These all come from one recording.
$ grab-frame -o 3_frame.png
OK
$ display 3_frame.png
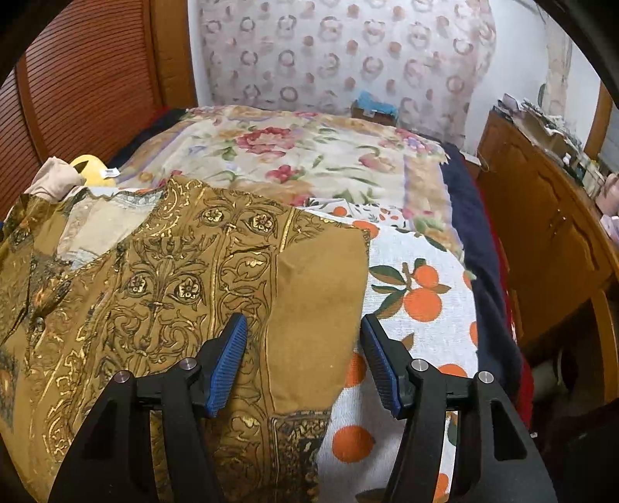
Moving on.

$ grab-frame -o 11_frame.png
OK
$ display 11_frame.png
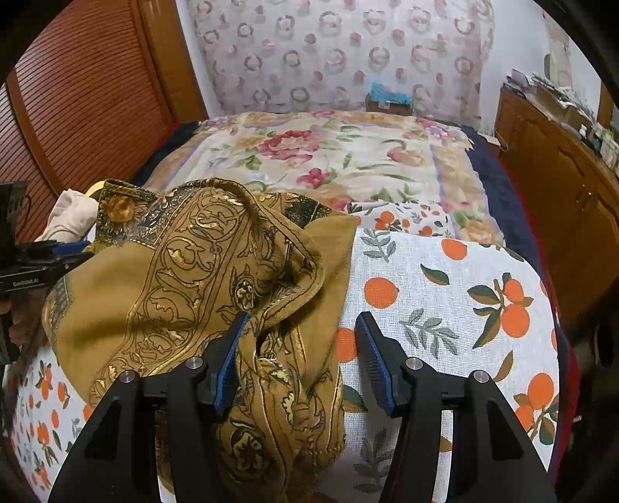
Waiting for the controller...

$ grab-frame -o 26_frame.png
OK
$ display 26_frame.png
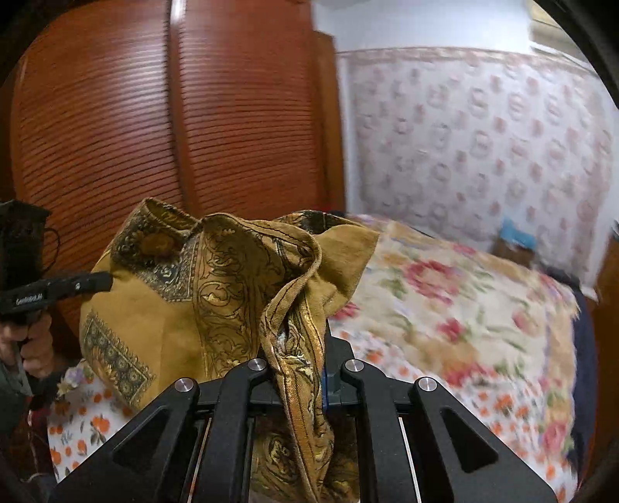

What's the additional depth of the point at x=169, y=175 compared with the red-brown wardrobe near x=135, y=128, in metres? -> 0.150 m.
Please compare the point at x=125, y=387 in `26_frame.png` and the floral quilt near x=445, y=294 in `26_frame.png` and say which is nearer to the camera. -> The point at x=125, y=387 in `26_frame.png`.
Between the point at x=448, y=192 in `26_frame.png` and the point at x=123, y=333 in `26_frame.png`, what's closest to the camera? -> The point at x=123, y=333 in `26_frame.png`.
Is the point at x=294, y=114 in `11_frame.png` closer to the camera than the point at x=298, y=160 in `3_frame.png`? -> Nope.
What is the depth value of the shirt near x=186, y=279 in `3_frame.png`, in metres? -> 0.143 m.
